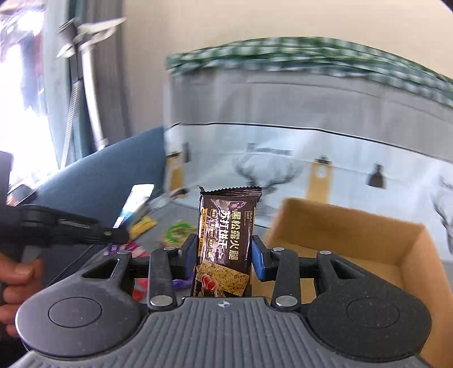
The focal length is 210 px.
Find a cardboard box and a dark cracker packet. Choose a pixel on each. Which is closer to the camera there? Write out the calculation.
Cardboard box: at (398, 250), depth: about 28.5 cm
Dark cracker packet: at (227, 211), depth: about 13.4 cm
Depths: 13.4 < 28.5
Answer: dark cracker packet
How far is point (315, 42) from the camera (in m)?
0.536
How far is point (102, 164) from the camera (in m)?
0.428
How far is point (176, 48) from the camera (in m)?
0.739
